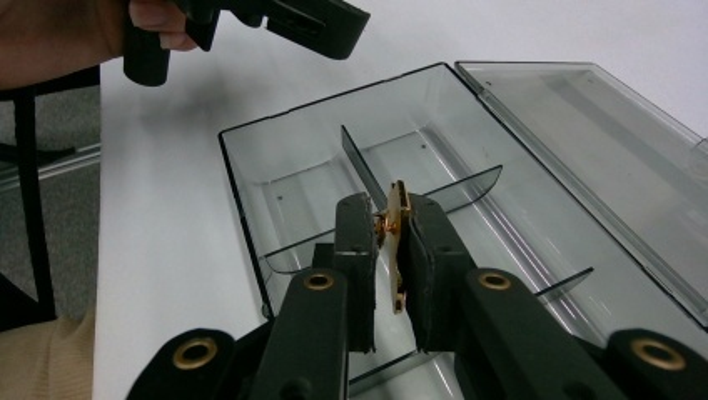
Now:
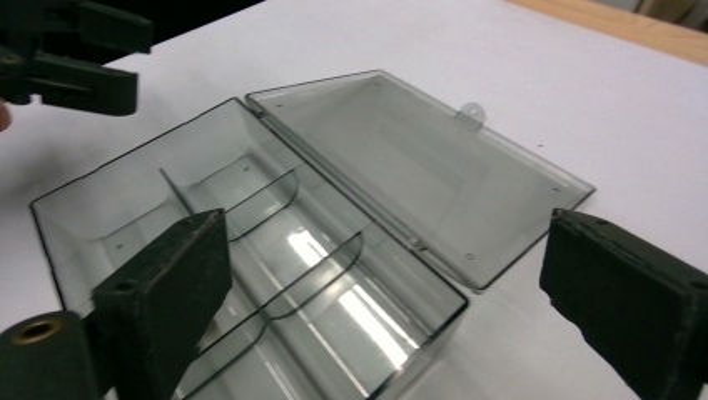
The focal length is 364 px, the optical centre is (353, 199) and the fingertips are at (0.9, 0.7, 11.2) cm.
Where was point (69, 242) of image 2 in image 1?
[242, 181]
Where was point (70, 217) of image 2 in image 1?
[242, 155]
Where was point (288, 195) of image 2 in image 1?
[480, 191]
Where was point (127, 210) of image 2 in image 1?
[290, 161]
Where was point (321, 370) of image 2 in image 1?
out of view
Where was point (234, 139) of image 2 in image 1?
[421, 109]
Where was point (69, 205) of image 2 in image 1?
[246, 143]
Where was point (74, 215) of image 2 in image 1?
[245, 154]
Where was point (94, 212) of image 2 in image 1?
[260, 155]
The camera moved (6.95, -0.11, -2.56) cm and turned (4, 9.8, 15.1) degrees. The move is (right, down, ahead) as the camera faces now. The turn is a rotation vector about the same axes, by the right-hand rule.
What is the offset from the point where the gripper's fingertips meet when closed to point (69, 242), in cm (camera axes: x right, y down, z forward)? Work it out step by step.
Same point in image 1: (242, 181)
Lens distortion: small
Corrected for the turn = (242, 181) rotated by (-4, -9.8, -15.1) degrees = (172, 246)
Shift in x = 172 - 69 = 103 px
Pixels from centre = 172 - 353 = -181 px
Depth = (focal length * move right - pixels from centre * move ahead) / shift = (364 * 6.95 - (-181) * (-2.56)) / 103 = (2529.8 - 463.36) / 103 = 2066.44 / 103 = 20.1 cm
Right of the camera ~ -15.9 cm
Down from the camera ~ 2.4 cm
Offset = (right, down, depth) - fingertips = (-15.9, 2.4, 20.1) - (0.9, 0.7, 11.2) = (-16.8, 1.7, 8.9) cm
If I closed now, would that point be between the fingertips? no
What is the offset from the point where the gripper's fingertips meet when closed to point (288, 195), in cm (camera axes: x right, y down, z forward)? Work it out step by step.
Same point in image 1: (480, 191)
Lens distortion: small
Corrected for the turn = (480, 191) rotated by (-4, -9.8, -15.1) degrees = (411, 193)
Shift in x = 411 - 288 = 123 px
Pixels from centre = 411 - 353 = 58 px
Depth = (focal length * move right - pixels from centre * move ahead) / shift = (364 * 6.95 - 58 * (-2.56)) / 123 = (2529.8 - (-148.48)) / 123 = 2678.28 / 123 = 21.8 cm
Right of the camera = (x - centre x) * depth / focal length = (288 - 353) * 21.8 / 364 = -3.9 cm
Down from the camera = (y - centre y) * depth / focal length = (195 - 199) * 21.8 / 364 = -0.2 cm
Offset = (right, down, depth) - fingertips = (-3.9, -0.2, 21.8) - (0.9, 0.7, 11.2) = (-4.8, -0.9, 10.6) cm
If I closed now, would that point be between the fingertips? no
